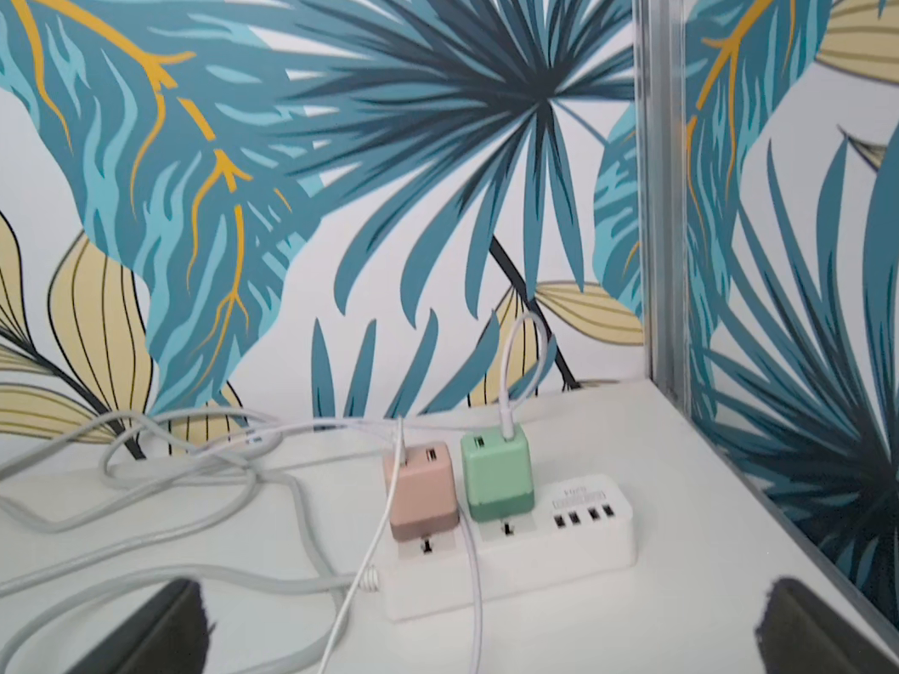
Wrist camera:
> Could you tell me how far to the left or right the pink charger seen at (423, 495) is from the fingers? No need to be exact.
4 centimeters left
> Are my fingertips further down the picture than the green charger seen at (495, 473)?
yes
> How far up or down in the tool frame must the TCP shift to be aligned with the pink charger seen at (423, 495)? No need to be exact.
17 centimeters down
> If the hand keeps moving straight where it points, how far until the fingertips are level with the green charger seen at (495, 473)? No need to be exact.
20 centimeters
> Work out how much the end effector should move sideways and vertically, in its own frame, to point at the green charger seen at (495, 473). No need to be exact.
1 centimeter right, then 17 centimeters down
